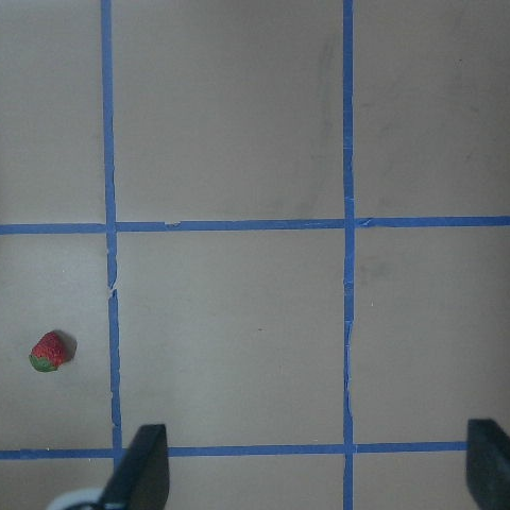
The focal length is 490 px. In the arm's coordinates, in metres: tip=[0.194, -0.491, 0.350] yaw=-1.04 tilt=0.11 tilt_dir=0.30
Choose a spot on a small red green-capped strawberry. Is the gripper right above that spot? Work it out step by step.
Small red green-capped strawberry: at (49, 353)
Going straight down, the gripper lands at: (284, 313)
Gap right in the picture ≈ -0.234 m
Gap up in the picture ≈ -0.031 m
Picture right, in the arm's axes = (cos(yaw), sin(yaw)) = (cos(-1.04), sin(-1.04)) = (0.506, -0.862)
Picture up, in the arm's axes = (-sin(yaw), cos(yaw)) = (0.862, 0.506)
Move = gap right * picture right + gap up * picture up = -0.234 * (0.506, -0.862) + (-0.031) * (0.862, 0.506) = (-0.145, 0.186) m
Target = tip + move = (0.194, -0.491) + (-0.145, 0.186) = (0.049, -0.305) m
Distance to move = sqrt((-0.145)^2 + 0.186^2) = 0.236 m
Lined up (within 0.02 m)? 0.236 >= 0.02, so no
